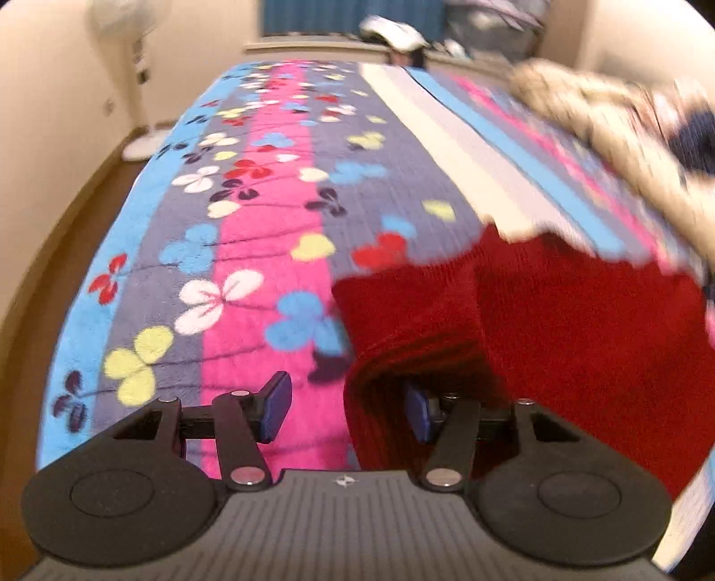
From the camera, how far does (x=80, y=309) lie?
25.1 cm

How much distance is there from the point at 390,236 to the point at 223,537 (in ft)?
1.116

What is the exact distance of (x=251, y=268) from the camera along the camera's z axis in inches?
11.79

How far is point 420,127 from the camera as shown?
638 mm

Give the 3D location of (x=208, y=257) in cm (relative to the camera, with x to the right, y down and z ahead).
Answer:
(-13.7, -4.0, 30.4)

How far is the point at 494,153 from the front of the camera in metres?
0.591

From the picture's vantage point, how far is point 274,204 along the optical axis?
376 mm

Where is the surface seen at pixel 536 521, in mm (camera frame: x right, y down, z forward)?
(33, 39, 42)

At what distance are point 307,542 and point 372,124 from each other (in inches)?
27.55

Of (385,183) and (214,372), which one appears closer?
(214,372)

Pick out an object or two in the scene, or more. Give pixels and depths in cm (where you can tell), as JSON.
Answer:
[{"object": "small red knitted garment", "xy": [558, 339]}, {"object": "flowered bedspread", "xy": [250, 250], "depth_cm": 31.8}]

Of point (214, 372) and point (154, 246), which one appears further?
point (154, 246)

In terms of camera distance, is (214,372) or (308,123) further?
(308,123)

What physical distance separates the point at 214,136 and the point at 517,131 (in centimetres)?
79.8

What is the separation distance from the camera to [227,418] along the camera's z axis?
8.3cm

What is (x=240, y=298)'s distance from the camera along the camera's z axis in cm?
27.3

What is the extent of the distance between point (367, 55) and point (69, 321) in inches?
80.24

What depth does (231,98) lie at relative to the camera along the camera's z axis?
706 mm
